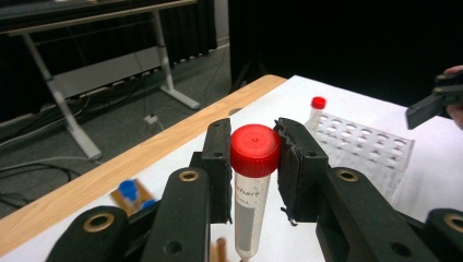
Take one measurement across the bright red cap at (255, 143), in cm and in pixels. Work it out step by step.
Actual span: about 2.1 cm
Opposite edges: (255, 124), (255, 177)
Apparent span = 177 - 124 = 53 px
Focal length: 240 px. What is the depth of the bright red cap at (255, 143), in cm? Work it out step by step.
Depth = focal length * actual span / apparent span = 240 * 2.1 / 53 = 9.5 cm
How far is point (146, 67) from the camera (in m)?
1.749
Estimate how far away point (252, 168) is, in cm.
8.8
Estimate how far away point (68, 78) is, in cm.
141.9
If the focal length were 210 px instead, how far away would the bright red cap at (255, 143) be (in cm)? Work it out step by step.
Depth = focal length * actual span / apparent span = 210 * 2.1 / 53 = 8.3 cm
